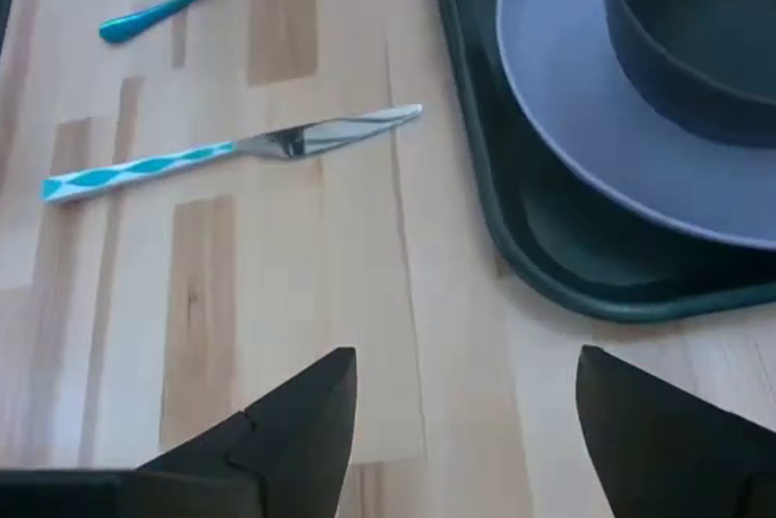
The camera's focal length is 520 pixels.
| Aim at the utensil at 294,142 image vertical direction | up |
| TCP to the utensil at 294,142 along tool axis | 210 mm |
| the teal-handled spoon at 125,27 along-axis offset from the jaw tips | 284 mm |
